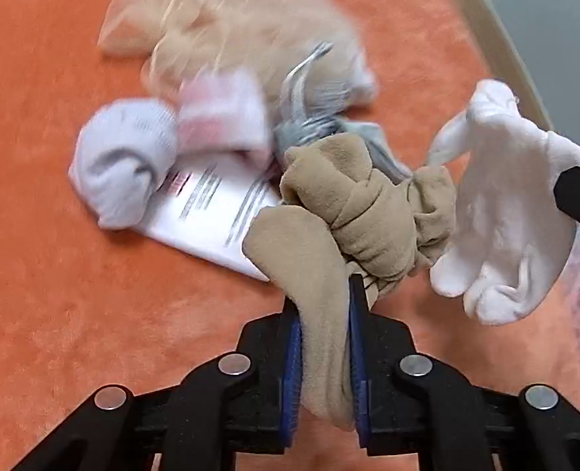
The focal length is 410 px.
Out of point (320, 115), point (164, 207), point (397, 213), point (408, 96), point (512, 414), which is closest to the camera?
point (512, 414)

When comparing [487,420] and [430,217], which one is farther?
[430,217]

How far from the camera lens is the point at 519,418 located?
2.52 inches

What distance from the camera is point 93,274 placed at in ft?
0.645

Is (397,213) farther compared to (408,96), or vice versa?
(408,96)

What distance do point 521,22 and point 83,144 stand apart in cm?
159.7

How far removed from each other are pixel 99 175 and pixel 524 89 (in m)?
1.457

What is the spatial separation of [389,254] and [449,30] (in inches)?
15.01

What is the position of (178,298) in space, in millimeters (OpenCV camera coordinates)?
(-58, 33, 206)

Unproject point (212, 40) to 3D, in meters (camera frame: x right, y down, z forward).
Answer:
(-0.052, -0.124, 0.238)

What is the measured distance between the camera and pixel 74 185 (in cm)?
21.1

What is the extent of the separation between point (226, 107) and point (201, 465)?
0.171m

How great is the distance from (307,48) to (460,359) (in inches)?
8.58

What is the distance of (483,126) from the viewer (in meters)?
0.152

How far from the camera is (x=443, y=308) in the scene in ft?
0.805

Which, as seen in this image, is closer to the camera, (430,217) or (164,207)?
(430,217)

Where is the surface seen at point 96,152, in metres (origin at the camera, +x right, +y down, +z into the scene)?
(-0.096, -0.038, 0.183)

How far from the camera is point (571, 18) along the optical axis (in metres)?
0.982

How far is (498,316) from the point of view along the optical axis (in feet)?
0.546

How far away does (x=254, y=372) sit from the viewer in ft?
0.263

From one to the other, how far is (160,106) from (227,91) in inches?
1.52

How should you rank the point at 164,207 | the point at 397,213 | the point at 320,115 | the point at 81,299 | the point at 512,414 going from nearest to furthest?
the point at 512,414
the point at 397,213
the point at 81,299
the point at 164,207
the point at 320,115

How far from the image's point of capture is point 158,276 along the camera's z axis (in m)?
0.207
